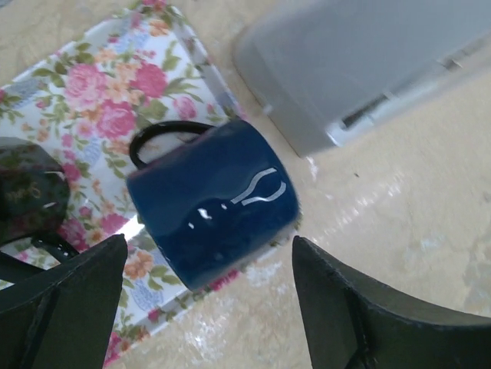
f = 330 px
The glossy blue mug lies at roughly 18.2 cm from the camera.
To line up with the handle, the gripper must shift left.
Along the gripper's pointing direction, the handle lies ahead of the fingertips by 12.1 cm.
